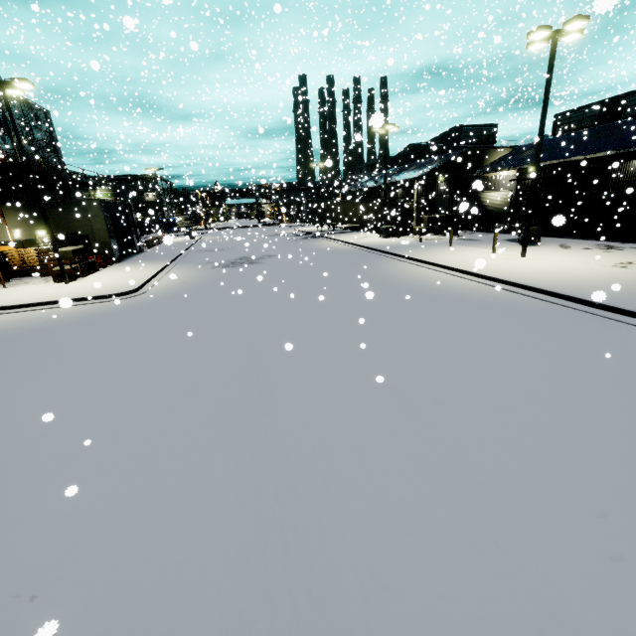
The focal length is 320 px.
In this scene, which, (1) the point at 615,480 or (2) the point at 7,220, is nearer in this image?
(1) the point at 615,480

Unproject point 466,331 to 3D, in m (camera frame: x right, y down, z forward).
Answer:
(4.10, 0.37, 8.78)

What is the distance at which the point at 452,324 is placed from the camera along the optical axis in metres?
9.33

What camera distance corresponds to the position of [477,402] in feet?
18.6

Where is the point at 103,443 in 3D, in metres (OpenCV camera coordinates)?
(-3.57, 2.10, 5.30)

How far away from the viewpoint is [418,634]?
2695 mm

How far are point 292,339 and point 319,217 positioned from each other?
31739 mm

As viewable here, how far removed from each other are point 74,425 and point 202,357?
301 cm

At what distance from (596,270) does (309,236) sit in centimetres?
3286

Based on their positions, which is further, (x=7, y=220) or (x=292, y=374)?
(x=7, y=220)

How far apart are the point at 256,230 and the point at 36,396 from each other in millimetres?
60530

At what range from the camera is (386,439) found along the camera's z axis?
4941 millimetres

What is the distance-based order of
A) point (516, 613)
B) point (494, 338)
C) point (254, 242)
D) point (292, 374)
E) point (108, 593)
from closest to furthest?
point (516, 613) < point (108, 593) < point (292, 374) < point (494, 338) < point (254, 242)

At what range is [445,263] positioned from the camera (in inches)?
652

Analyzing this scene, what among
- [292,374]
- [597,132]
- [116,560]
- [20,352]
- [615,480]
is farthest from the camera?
[597,132]

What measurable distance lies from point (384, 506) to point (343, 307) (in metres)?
8.15

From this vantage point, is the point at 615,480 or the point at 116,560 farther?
the point at 615,480

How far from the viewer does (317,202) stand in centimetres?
3753

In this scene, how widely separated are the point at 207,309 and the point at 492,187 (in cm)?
3394

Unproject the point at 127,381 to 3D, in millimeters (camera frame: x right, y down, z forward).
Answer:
(-4367, 1448, 7297)

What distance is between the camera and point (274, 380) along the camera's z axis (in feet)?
22.7

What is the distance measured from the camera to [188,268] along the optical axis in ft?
73.5

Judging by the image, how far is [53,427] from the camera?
19.0ft
